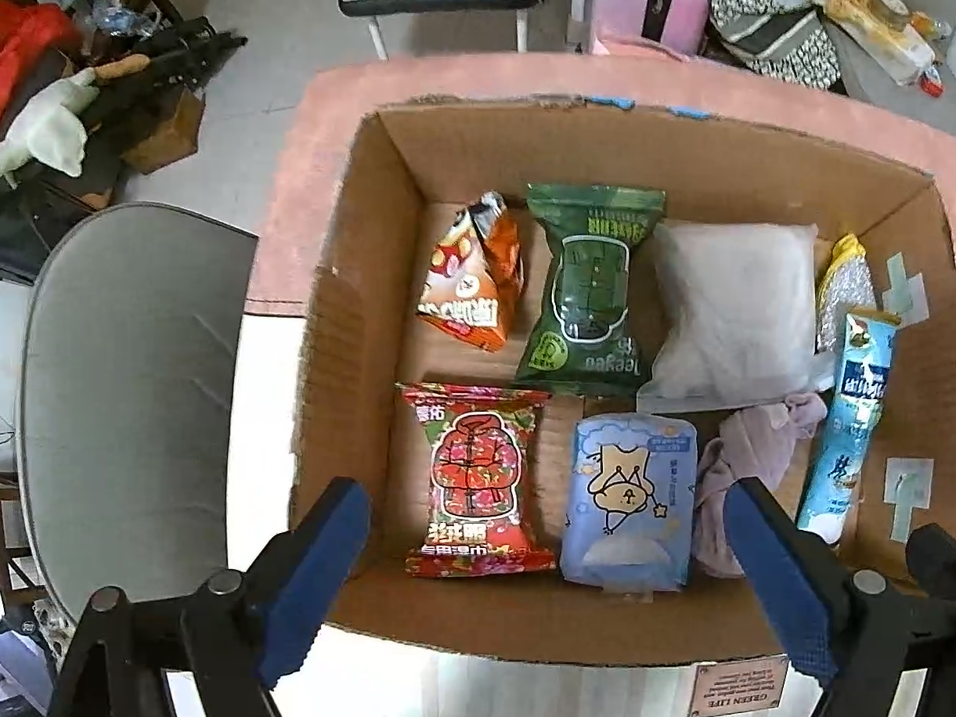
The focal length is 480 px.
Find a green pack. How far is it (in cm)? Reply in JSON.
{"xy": [592, 292], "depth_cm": 25.4}
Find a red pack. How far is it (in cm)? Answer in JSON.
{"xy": [478, 480], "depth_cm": 23.9}
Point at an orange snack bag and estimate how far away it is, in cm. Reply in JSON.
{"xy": [470, 276], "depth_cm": 24.5}
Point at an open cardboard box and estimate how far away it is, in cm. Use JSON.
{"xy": [353, 315], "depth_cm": 22.6}
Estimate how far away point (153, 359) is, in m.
0.27
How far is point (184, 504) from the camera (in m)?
0.28
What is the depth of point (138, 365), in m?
0.26
